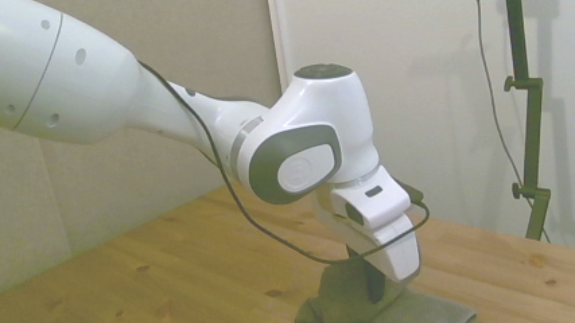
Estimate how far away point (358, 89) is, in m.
0.60
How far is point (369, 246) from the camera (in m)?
0.65
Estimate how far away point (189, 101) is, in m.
0.61
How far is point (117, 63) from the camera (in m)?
0.46
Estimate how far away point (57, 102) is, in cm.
42.4
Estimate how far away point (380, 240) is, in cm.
60.3
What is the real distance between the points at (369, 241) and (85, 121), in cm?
36.0
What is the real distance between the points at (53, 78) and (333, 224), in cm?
42.7
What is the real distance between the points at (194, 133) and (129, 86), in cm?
16.5
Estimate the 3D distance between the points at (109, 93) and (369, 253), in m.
0.37
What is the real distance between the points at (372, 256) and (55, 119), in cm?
39.8
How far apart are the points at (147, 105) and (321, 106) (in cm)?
18.7
